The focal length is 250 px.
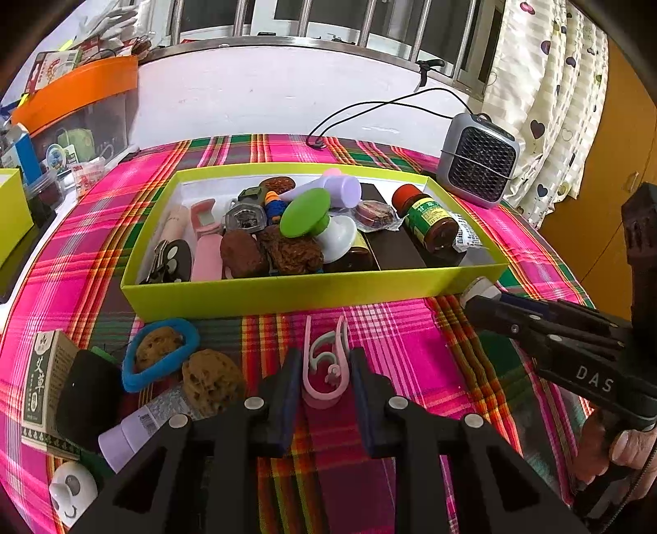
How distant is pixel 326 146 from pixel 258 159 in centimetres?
13.8

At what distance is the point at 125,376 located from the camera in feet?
0.26

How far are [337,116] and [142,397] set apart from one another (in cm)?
62.1

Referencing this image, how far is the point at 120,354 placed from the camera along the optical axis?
11.1 cm

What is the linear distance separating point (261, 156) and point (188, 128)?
30.0 cm

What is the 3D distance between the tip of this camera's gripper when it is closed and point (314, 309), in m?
0.03

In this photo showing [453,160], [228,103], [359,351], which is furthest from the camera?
[228,103]

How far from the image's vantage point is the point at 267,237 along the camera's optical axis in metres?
0.14

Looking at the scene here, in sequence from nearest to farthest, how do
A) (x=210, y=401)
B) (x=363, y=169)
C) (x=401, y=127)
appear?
(x=210, y=401) → (x=363, y=169) → (x=401, y=127)

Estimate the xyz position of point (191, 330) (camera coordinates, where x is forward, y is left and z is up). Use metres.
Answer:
(0.120, 0.072, -0.022)

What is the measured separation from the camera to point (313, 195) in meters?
0.13

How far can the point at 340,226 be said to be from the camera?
14.4 cm

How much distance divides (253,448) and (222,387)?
1.40 inches

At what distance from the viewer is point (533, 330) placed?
0.10 meters

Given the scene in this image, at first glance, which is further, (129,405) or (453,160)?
(453,160)

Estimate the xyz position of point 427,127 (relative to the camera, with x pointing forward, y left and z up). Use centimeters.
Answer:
(54.8, -27.9, 44.1)

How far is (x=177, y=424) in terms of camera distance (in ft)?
0.20

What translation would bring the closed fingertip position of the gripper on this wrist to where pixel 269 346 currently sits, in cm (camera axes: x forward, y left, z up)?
(0.4, 3.1, 0.3)

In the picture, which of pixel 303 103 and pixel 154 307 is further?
pixel 303 103

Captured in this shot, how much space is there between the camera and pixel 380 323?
0.16 meters

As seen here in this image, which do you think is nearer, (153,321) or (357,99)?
(153,321)

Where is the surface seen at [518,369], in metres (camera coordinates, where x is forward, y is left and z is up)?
(0.143, -0.147, -0.062)

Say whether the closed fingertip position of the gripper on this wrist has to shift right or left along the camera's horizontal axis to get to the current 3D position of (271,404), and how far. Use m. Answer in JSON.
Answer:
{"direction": "left", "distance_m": 0.019}

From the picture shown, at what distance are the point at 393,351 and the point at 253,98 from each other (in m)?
0.56

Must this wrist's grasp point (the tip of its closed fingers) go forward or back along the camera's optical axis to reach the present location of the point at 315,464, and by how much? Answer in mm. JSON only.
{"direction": "back", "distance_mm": 34}

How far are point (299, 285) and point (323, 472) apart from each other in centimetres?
9.5

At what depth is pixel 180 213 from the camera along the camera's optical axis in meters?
0.17
